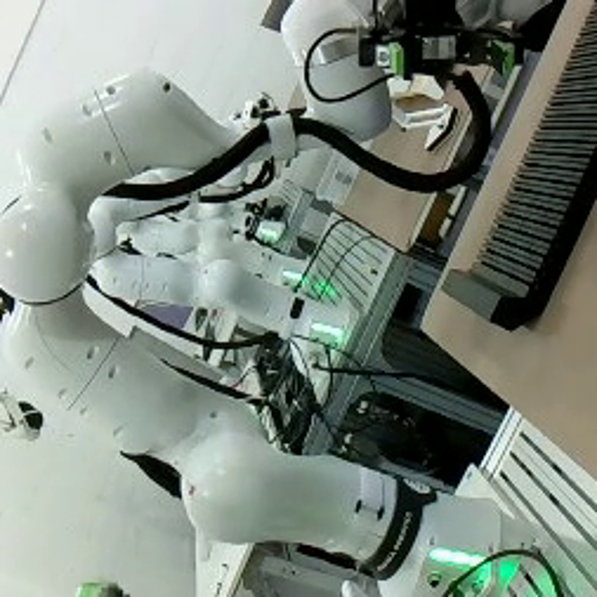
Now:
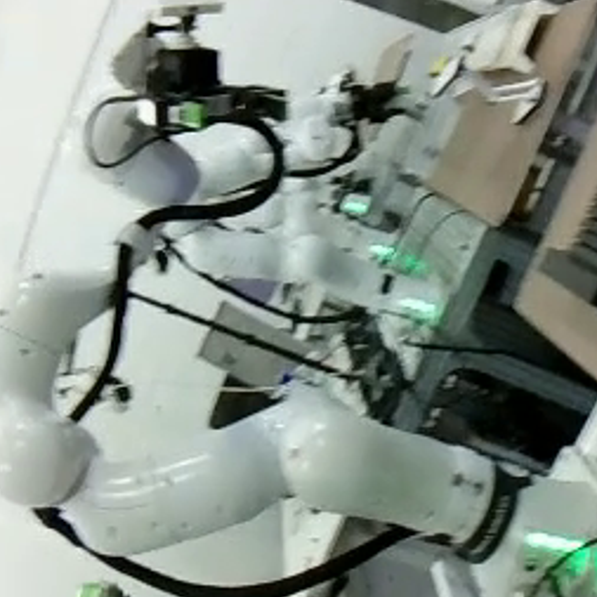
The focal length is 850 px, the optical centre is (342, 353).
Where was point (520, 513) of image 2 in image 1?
[424, 529]
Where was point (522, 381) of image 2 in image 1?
[432, 404]
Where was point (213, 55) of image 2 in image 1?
moved
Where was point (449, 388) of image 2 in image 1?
[360, 413]
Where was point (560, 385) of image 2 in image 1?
[468, 408]
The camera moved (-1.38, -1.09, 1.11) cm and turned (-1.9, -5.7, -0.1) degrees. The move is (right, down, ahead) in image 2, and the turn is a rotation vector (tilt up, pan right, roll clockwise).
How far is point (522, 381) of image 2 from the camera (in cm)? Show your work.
In image 1: (432, 404)
Lens distortion: small
Corrected for the turn = (432, 404) rotated by (1.9, 5.7, 0.1) degrees = (518, 377)
Parallax in x = 518 - 522 = -4 px, too small to triangulate
Depth ≈ 209.2 cm
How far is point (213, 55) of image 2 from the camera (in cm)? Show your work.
In image 1: it moved, so can't triangulate
Depth ≈ 87.9 cm
